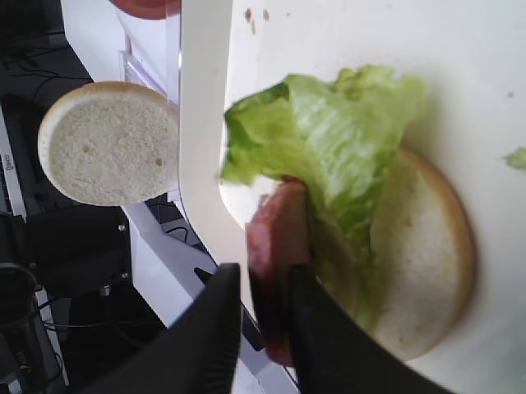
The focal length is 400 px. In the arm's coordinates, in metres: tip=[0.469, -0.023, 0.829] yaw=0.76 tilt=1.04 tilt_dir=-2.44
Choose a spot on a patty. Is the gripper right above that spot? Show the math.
Patty: at (275, 238)
Where the gripper would land: (264, 295)
Gap right in the image: about 0.004 m
Gap up in the image: about 0.020 m
Image right, in the arm's axes = (cos(yaw), sin(yaw)) = (cos(0.76), sin(0.76)) = (0.725, 0.689)
Image up, in the arm's axes = (-sin(yaw), cos(yaw)) = (-0.689, 0.725)
Move = gap right * image right + gap up * image up = 0.004 * (0.725, 0.689) + 0.020 * (-0.689, 0.725) = (-0.011, 0.017) m
Target = tip + move = (0.469, -0.023) + (-0.011, 0.017) = (0.458, -0.006) m
Length of the move = sqrt((-0.011)^2 + 0.017^2) = 0.02025 m
Lined up (within 0.02 m)? 0.02025 >= 0.02, so no
